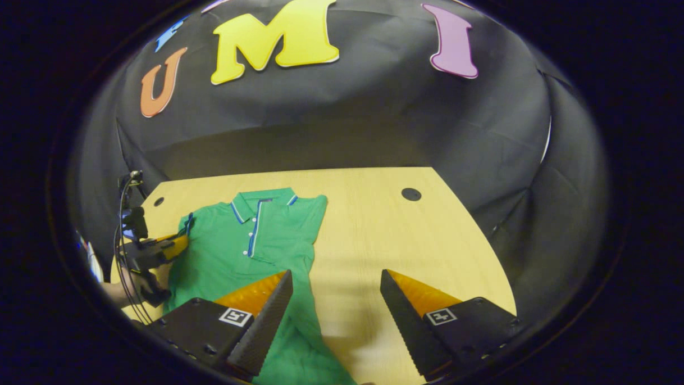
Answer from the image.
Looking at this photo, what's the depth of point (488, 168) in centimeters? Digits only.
44.3

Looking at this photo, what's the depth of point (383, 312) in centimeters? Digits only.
21.5

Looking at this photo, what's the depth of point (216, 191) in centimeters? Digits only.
45.1

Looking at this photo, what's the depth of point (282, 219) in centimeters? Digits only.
36.6

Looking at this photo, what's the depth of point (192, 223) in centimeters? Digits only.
33.5

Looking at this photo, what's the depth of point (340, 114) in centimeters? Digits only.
39.5

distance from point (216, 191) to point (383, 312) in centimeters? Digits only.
55.0

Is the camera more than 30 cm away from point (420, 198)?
Yes

